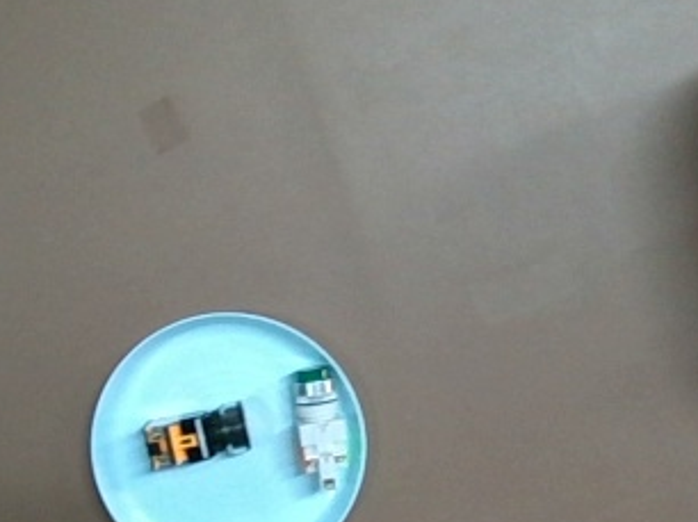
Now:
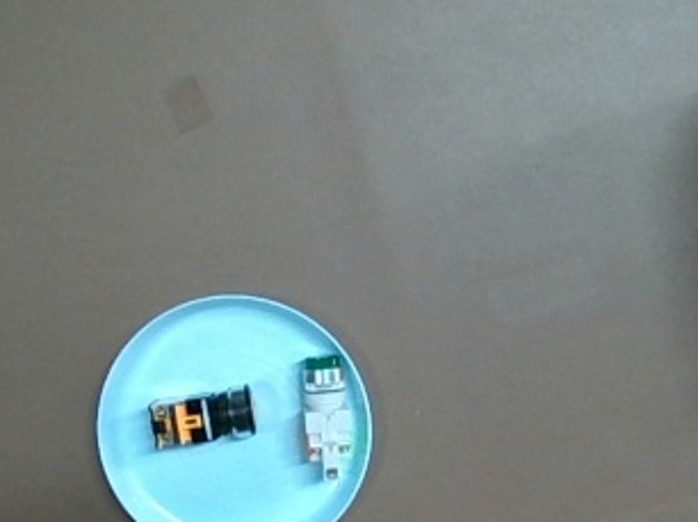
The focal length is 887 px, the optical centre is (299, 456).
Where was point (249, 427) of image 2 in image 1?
[244, 443]
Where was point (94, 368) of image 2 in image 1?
[85, 392]
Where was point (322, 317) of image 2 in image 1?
[310, 330]
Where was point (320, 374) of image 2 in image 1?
[311, 386]
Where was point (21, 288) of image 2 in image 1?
[6, 318]
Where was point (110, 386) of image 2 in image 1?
[102, 410]
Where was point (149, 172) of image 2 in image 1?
[128, 195]
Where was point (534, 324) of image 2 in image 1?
[518, 324]
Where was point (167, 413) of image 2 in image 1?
[162, 434]
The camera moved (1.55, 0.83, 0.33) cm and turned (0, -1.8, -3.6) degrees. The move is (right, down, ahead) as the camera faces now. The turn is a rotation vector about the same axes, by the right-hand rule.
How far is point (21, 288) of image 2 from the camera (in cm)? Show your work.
Match in image 1: (6, 318)
Lens distortion: small
Without the rotation = (6, 318) rotated by (0, 1.8, 3.6) degrees = (46, 302)
Parallax in x = 46 - 21 = 25 px
Pixels from centre = 46 - 299 = -253 px
Depth = (focal length · move right - pixels from centre · move ahead) / parallax = (887 · 1.55 - (-253) · 0.33) / 25 = (1374.85 - (-83.49)) / 25 = 1458.34 / 25 = 58.3 cm
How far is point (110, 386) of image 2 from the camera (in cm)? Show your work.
Match in image 1: (102, 410)
Lens distortion: small
Without the rotation = (102, 410) rotated by (0, 1.8, 3.6) degrees = (134, 399)
Parallax in x = 134 - 110 = 24 px
Pixels from centre = 134 - 299 = -165 px
Depth = (focal length · move right - pixels from centre · move ahead) / parallax = (887 · 1.55 - (-165) · 0.33) / 24 = (1374.85 - (-54.45)) / 24 = 1429.3 / 24 = 59.6 cm
